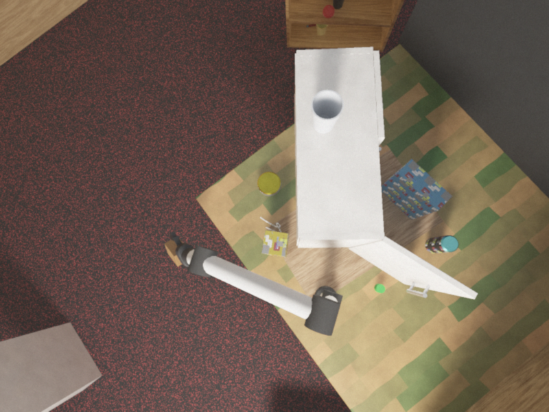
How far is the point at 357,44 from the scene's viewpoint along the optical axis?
2.20m

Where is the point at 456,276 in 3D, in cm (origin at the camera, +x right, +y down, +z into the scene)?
(62.2, 24.0, 111.7)

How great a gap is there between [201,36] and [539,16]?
2.03 meters

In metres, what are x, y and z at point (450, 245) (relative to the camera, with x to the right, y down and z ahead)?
(0.541, 0.121, 1.006)

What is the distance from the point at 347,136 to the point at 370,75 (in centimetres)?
16.4

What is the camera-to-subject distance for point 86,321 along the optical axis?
202.0cm

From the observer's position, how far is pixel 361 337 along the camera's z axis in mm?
1103

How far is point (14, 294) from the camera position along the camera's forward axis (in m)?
2.08

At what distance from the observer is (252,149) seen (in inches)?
84.19

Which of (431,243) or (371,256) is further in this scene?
(431,243)

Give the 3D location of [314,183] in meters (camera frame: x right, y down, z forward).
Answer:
(0.091, -0.051, 0.744)

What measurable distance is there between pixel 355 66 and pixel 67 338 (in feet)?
6.95

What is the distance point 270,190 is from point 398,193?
0.43 metres

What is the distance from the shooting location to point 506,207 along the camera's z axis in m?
1.15

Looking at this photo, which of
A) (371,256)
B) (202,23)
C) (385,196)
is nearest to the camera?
(371,256)

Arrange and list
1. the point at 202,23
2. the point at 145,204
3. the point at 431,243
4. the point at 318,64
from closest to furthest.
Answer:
the point at 318,64
the point at 431,243
the point at 145,204
the point at 202,23

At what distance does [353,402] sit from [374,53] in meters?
1.05

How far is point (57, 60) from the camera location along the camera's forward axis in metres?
2.33

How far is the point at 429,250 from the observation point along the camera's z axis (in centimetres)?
111.5

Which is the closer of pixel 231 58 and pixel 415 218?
pixel 415 218

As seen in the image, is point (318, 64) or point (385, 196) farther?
point (385, 196)

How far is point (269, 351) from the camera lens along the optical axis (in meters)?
1.93

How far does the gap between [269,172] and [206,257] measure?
19.14 inches
